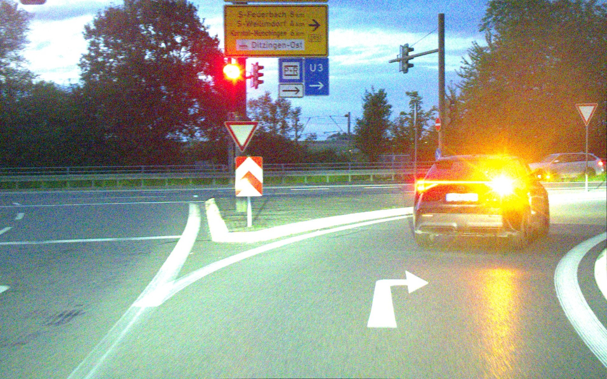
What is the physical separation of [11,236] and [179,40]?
136ft

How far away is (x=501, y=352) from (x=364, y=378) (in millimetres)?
1683

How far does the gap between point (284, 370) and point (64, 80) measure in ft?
217

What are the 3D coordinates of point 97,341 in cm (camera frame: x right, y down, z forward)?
(-174, 132, 924)

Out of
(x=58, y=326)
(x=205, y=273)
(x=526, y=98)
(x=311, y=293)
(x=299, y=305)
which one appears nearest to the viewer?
(x=58, y=326)

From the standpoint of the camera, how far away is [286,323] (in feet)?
33.7

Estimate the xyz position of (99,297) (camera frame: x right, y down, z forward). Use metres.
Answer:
(-2.32, 1.27, 12.41)

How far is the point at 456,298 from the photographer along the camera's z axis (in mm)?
12207

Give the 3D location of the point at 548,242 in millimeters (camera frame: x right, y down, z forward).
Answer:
(4542, 1037, 19959)

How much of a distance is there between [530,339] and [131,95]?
2144 inches

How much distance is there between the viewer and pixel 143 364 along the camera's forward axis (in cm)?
813

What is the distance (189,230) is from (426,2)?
8.14 metres

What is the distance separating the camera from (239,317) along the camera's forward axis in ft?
34.5

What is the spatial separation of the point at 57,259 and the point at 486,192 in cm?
686

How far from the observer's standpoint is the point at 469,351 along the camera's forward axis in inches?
354

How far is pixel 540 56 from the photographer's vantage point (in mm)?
70069

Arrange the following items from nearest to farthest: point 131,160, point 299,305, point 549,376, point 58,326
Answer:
1. point 549,376
2. point 58,326
3. point 299,305
4. point 131,160

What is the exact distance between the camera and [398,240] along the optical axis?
65.3ft

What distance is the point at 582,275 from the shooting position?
14719mm

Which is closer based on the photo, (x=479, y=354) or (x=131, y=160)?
(x=479, y=354)

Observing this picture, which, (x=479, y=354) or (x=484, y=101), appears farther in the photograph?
(x=484, y=101)

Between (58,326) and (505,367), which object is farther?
(58,326)

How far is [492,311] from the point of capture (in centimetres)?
1113
